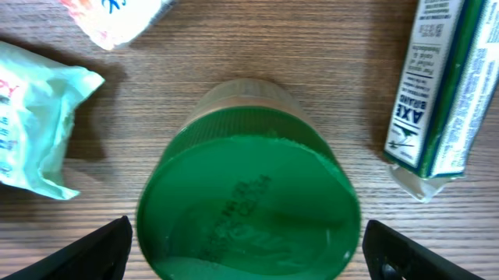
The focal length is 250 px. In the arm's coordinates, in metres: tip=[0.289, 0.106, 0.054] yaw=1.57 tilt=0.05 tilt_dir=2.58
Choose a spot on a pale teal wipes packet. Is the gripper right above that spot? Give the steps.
Pale teal wipes packet: at (45, 86)
Spot straight below the gripper: (246, 231)
Offset right in the picture: about -0.091 m
Offset up in the picture: about 0.047 m
Picture right, in the arm's axes = (cos(yaw), sin(yaw)) = (cos(1.57), sin(1.57)) = (0.001, 1.000)
Picture up, in the arm's axes = (-sin(yaw), cos(yaw)) = (-1.000, 0.001)
Move = offset right * picture right + offset up * picture up = -0.091 * (0.001, 1.000) + 0.047 * (-1.000, 0.001) = (-0.047, -0.091) m
Goal = tip + move = (0.289, 0.106) + (-0.047, -0.091) = (0.242, 0.015) m
Length of the move = sqrt((-0.047)^2 + (-0.091)^2) = 0.102 m
Lined up (within 0.02 m)? 0.102 >= 0.02, so no
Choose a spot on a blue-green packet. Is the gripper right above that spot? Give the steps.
Blue-green packet: at (447, 85)
Spot straight below the gripper: (246, 231)
Offset right in the picture: about 0.087 m
Offset up in the picture: about 0.049 m
Picture right, in the arm's axes = (cos(yaw), sin(yaw)) = (cos(1.57), sin(1.57)) = (0.001, 1.000)
Picture up, in the arm's axes = (-sin(yaw), cos(yaw)) = (-1.000, 0.001)
Move = offset right * picture right + offset up * picture up = 0.087 * (0.001, 1.000) + 0.049 * (-1.000, 0.001) = (-0.049, 0.087) m
Goal = tip + move = (0.289, 0.106) + (-0.049, 0.087) = (0.240, 0.193) m
Length of the move = sqrt((-0.049)^2 + 0.087^2) = 0.100 m
Lined up (within 0.02 m)? 0.100 >= 0.02, so no
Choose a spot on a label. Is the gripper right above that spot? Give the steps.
Label: at (437, 15)
Spot straight below the gripper: (246, 231)
Offset right in the picture: about 0.083 m
Offset up in the picture: about 0.077 m
Picture right, in the arm's axes = (cos(yaw), sin(yaw)) = (cos(1.57), sin(1.57)) = (0.001, 1.000)
Picture up, in the arm's axes = (-sin(yaw), cos(yaw)) = (-1.000, 0.001)
Move = offset right * picture right + offset up * picture up = 0.083 * (0.001, 1.000) + 0.077 * (-1.000, 0.001) = (-0.077, 0.083) m
Goal = tip + move = (0.289, 0.106) + (-0.077, 0.083) = (0.212, 0.189) m
Length of the move = sqrt((-0.077)^2 + 0.083^2) = 0.113 m
Lined up (within 0.02 m)? 0.113 >= 0.02, so no
